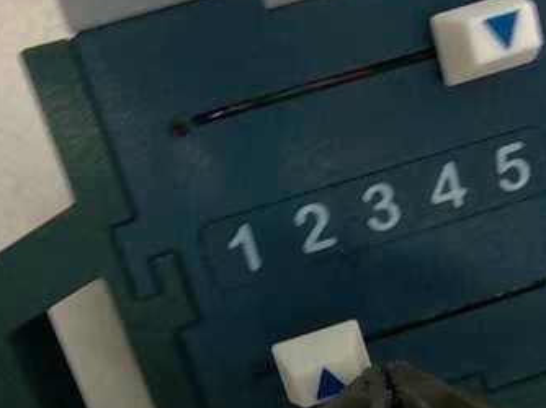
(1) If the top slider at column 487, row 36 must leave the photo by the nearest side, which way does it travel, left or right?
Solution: right
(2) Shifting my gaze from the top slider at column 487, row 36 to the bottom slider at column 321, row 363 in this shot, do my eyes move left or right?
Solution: left
